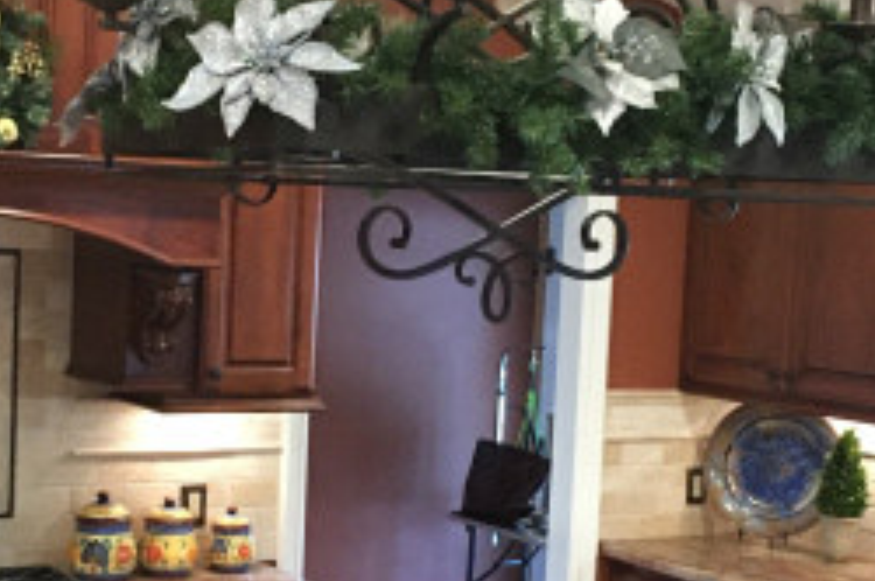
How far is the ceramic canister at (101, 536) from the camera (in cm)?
459.4
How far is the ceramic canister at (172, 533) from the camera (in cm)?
467.6
